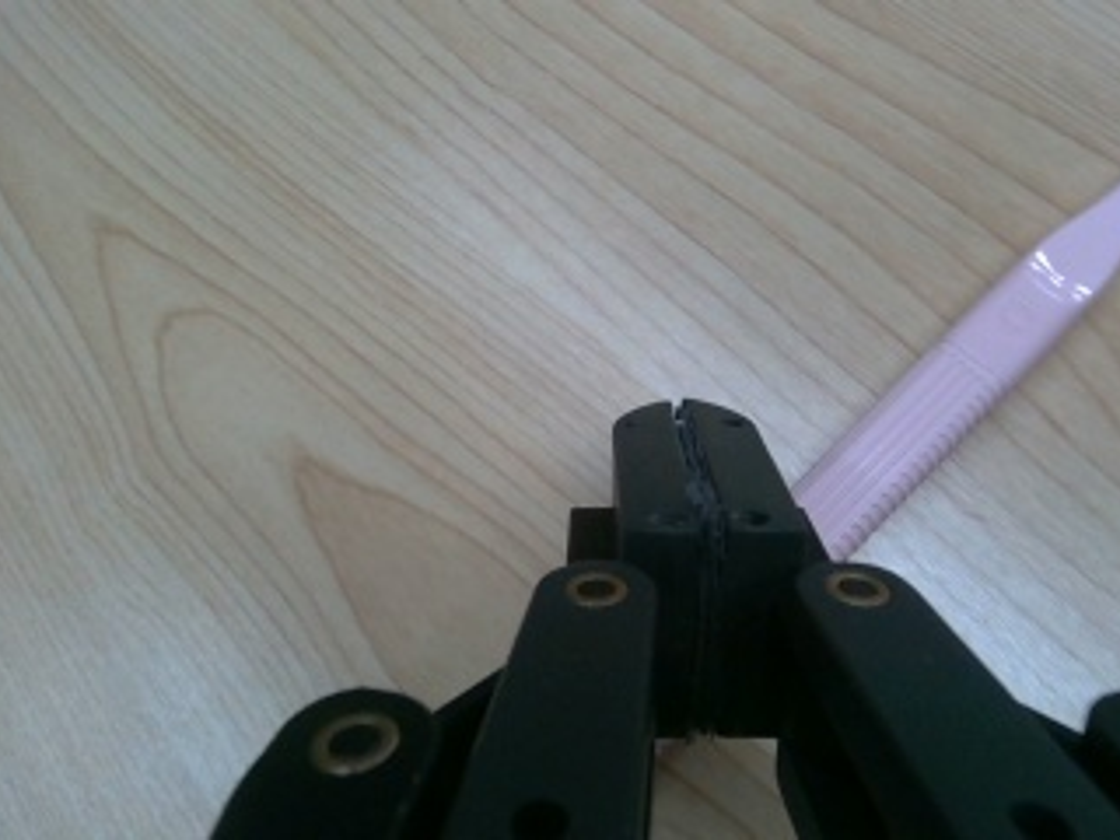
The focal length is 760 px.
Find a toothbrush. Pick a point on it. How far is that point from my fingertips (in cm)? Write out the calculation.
Where the fingertips would meet: at (671, 463), depth ≈ 11.2 cm
Toothbrush: at (995, 341), depth ≈ 12.3 cm
Ahead = object depth − fingertip depth = 12.3 − 11.2 = 1.1 cm
Right of the fingertips ≈ 5.3 cm
Down from the fingertips ≈ -1.9 cm
Total distance = √(ahead² + right² + down²) = √(1.1² + 5.3² + (-1.9)²) = 5.7 cm
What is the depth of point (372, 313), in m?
0.137
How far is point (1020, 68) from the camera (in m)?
0.140
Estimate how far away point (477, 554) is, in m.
0.120
